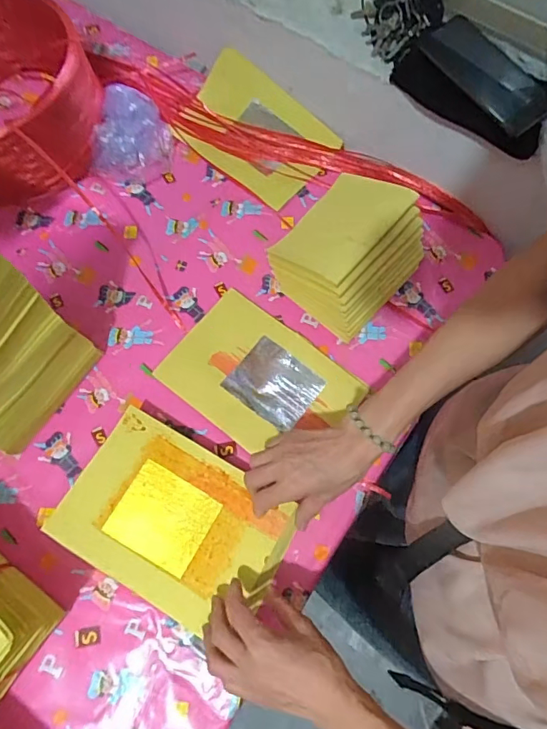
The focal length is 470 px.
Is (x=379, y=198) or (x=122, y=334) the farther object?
(x=122, y=334)

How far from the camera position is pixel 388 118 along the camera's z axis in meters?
0.641

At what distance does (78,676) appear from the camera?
49.3 cm

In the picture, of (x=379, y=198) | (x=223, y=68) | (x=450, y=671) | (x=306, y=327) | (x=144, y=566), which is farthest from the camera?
(x=223, y=68)

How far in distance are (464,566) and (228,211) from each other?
546 millimetres

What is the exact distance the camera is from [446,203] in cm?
65.3

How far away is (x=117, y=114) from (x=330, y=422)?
1.696ft

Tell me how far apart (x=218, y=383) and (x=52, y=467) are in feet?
0.735

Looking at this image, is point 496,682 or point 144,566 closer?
point 496,682

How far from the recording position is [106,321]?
0.628 metres

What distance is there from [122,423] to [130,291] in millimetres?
200

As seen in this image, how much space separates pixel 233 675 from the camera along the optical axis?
1.323 ft

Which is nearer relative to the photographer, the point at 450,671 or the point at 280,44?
the point at 450,671

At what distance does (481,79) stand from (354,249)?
290mm

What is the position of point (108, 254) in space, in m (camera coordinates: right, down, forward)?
(-0.233, -0.155, 0.660)

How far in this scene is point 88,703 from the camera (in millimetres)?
485

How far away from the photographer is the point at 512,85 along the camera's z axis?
0.578 metres

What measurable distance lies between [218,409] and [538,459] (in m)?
0.397

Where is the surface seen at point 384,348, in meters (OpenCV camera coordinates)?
(0.147, -0.021, 0.617)

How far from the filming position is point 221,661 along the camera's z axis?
41.2 centimetres

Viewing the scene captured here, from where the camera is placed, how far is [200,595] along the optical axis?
487 mm

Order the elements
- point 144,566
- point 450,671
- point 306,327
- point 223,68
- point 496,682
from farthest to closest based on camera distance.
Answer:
point 223,68 > point 306,327 > point 144,566 > point 450,671 > point 496,682

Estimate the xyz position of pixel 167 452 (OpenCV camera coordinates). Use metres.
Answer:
(-0.123, 0.102, 0.540)
